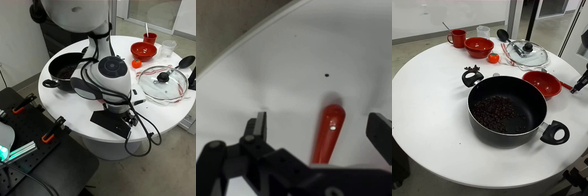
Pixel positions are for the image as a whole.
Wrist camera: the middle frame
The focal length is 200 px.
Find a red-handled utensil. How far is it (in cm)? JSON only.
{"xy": [329, 140], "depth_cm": 16.2}
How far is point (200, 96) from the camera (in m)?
0.161
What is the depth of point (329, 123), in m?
0.154
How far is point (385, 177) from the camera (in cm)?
9.1
